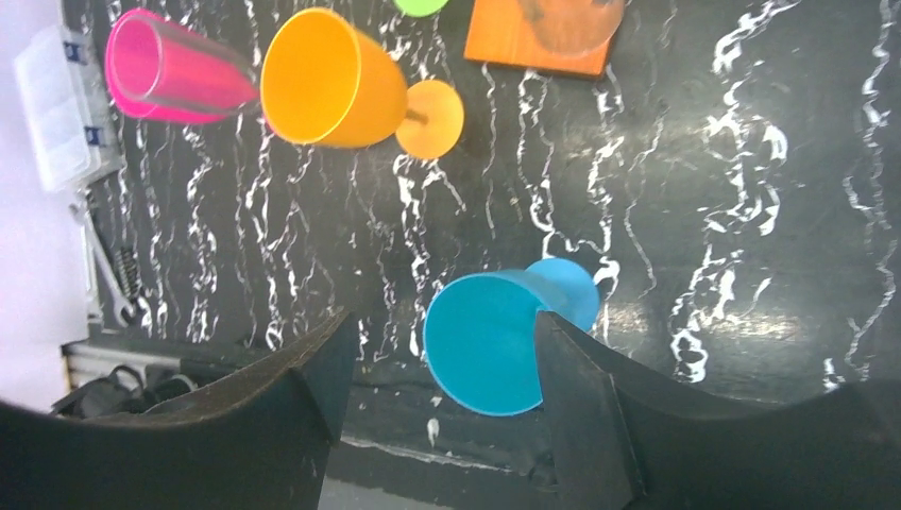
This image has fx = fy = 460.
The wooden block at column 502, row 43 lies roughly 31.5 cm from the fingertips.
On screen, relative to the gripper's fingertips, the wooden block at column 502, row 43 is higher.
